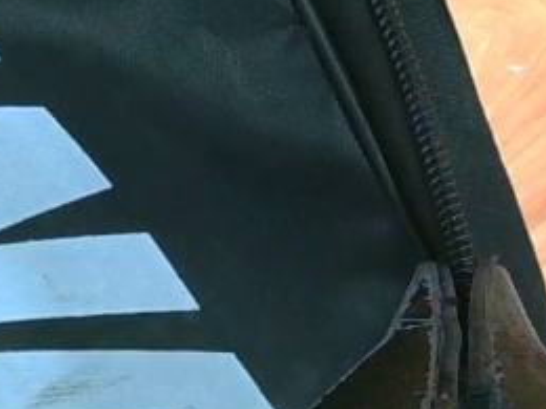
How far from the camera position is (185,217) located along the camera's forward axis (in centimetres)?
19.0

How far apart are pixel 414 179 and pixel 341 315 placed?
0.034 meters

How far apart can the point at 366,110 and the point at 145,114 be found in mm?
43

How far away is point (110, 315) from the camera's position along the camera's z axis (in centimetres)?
19.0

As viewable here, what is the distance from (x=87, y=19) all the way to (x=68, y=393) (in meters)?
0.073

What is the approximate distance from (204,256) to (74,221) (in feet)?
0.084

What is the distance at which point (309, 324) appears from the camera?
198 millimetres

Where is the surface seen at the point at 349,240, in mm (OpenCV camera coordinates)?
(17, 8, 195)

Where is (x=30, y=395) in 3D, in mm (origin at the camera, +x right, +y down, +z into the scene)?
(-45, 37, 190)

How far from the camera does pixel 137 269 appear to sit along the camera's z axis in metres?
0.190

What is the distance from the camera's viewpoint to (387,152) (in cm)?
19.0

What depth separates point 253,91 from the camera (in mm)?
185

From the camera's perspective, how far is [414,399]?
0.090 m

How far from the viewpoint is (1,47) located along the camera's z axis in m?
0.177

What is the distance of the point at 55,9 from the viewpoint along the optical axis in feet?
0.579

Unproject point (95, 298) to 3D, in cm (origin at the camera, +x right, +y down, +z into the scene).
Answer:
(-3.3, 1.8, 18.9)
